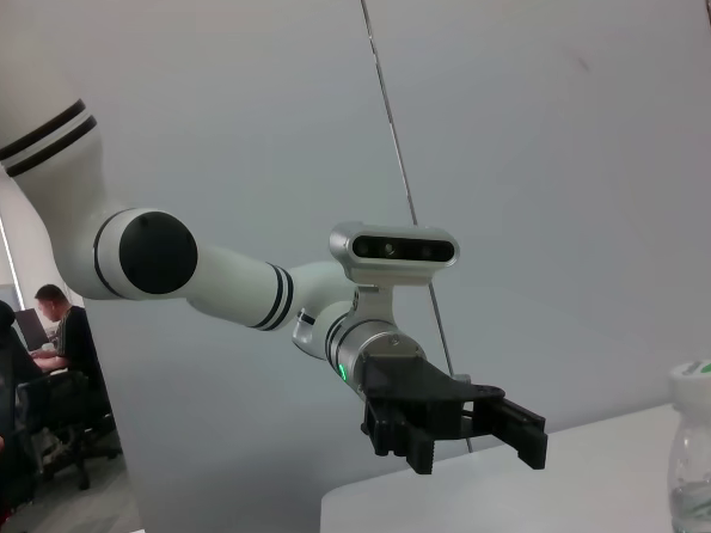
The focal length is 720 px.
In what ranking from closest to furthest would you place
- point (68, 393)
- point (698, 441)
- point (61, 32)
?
point (698, 441)
point (61, 32)
point (68, 393)

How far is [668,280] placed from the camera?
34.29 inches

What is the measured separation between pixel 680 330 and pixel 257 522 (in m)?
0.554

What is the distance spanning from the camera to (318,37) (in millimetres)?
838

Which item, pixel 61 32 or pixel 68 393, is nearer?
pixel 61 32

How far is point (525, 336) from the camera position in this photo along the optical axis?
86.9 cm

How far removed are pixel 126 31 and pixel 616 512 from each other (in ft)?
2.315

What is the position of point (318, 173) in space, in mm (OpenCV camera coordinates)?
(-43, -108, 846)

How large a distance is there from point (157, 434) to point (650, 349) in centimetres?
59.4

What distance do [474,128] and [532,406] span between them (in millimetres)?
340

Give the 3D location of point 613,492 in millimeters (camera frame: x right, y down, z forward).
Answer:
(237, 208, 669)

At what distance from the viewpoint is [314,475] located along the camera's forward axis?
86.1cm

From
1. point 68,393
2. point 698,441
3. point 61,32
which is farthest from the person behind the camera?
point 68,393

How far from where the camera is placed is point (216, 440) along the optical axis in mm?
852

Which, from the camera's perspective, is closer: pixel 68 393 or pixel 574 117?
pixel 574 117

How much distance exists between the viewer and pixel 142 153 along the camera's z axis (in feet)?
2.729

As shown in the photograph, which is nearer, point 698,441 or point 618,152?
point 698,441

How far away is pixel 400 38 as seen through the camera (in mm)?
844

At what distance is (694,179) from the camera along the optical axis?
86.5cm

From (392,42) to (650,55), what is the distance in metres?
0.303

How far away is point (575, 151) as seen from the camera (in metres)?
0.858

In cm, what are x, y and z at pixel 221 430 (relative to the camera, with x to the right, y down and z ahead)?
(-15.7, 19.3, 85.2)

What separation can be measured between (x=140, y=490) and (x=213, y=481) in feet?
0.276
